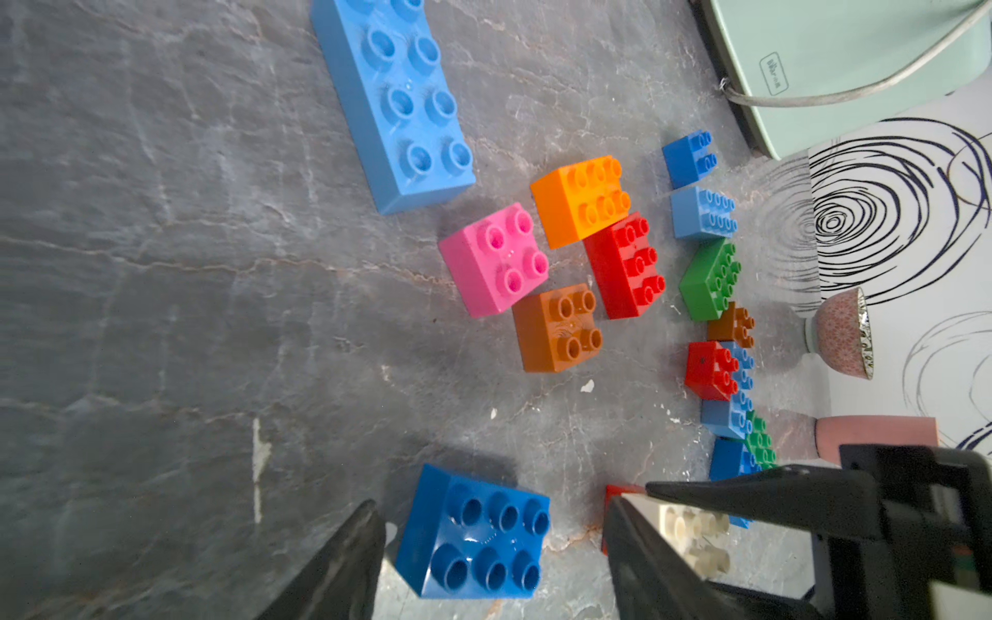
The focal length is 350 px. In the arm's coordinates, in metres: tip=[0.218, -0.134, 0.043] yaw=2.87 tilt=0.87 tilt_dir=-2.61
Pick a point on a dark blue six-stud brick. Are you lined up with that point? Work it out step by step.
Dark blue six-stud brick: at (475, 532)
Spot straight below the gripper: (458, 491)
Gap right in the picture ≈ 0.006 m
Gap up in the picture ≈ -0.012 m
Picture right, in the arm's axes = (cos(yaw), sin(yaw)) = (cos(2.87), sin(2.87)) = (-0.963, 0.268)
Picture up, in the arm's axes = (-sin(yaw), cos(yaw)) = (-0.268, -0.963)
Move = gap right × picture right + gap up × picture up = 0.006 × (-0.963, 0.268) + (-0.012) × (-0.268, -0.963) = (-0.003, 0.013) m
Goal = tip + move = (0.218, -0.134) + (-0.003, 0.013) = (0.215, -0.121) m
Distance to move = √((-0.003)² + 0.013²) = 0.013 m
Lined up (within 0.02 m)? 0.013 < 0.02, so yes
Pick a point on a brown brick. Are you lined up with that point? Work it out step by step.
Brown brick: at (555, 327)
Spot straight below the gripper: (458, 491)
Gap right in the picture ≈ 0.048 m
Gap up in the picture ≈ 0.051 m
Picture right, in the arm's axes = (cos(yaw), sin(yaw)) = (cos(2.87), sin(2.87)) = (-0.963, 0.268)
Picture up, in the arm's axes = (-sin(yaw), cos(yaw)) = (-0.268, -0.963)
Move = gap right × picture right + gap up × picture up = 0.048 × (-0.963, 0.268) + 0.051 × (-0.268, -0.963) = (-0.060, -0.036) m
Goal = tip + move = (0.218, -0.134) + (-0.060, -0.036) = (0.158, -0.170) m
Distance to move = √((-0.060)² + (-0.036)²) = 0.070 m
Lined up (within 0.02 m)? 0.070 ≥ 0.02, so no
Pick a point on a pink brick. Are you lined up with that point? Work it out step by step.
Pink brick: at (491, 258)
Spot straight below the gripper: (458, 491)
Gap right in the picture ≈ 0.015 m
Gap up in the picture ≈ 0.073 m
Picture right, in the arm's axes = (cos(yaw), sin(yaw)) = (cos(2.87), sin(2.87)) = (-0.963, 0.268)
Picture up, in the arm's axes = (-sin(yaw), cos(yaw)) = (-0.268, -0.963)
Move = gap right × picture right + gap up × picture up = 0.015 × (-0.963, 0.268) + 0.073 × (-0.268, -0.963) = (-0.034, -0.066) m
Goal = tip + move = (0.218, -0.134) + (-0.034, -0.066) = (0.184, -0.200) m
Distance to move = √((-0.034)² + (-0.066)²) = 0.074 m
Lined up (within 0.02 m)? 0.074 ≥ 0.02, so no
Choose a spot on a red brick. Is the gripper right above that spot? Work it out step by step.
Red brick: at (625, 265)
Spot straight below the gripper: (458, 491)
Gap right in the picture ≈ 0.105 m
Gap up in the picture ≈ 0.084 m
Picture right, in the arm's axes = (cos(yaw), sin(yaw)) = (cos(2.87), sin(2.87)) = (-0.963, 0.268)
Picture up, in the arm's axes = (-sin(yaw), cos(yaw)) = (-0.268, -0.963)
Move = gap right × picture right + gap up × picture up = 0.105 × (-0.963, 0.268) + 0.084 × (-0.268, -0.963) = (-0.124, -0.053) m
Goal = tip + move = (0.218, -0.134) + (-0.124, -0.053) = (0.094, -0.187) m
Distance to move = √((-0.124)² + (-0.053)²) = 0.135 m
Lined up (within 0.02 m)? 0.135 ≥ 0.02, so no
